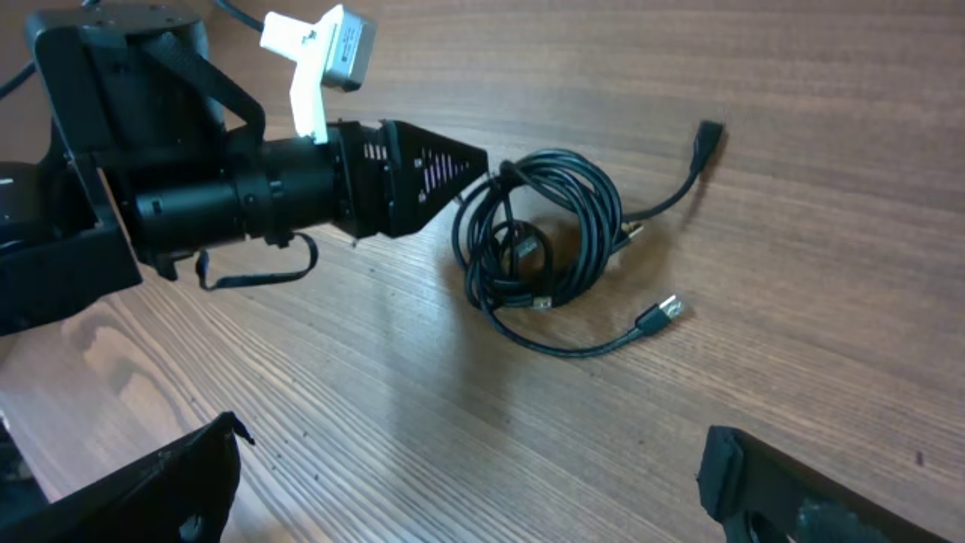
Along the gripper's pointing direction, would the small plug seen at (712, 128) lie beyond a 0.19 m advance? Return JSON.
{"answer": true}
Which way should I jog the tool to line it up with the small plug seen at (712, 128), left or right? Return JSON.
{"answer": "right"}
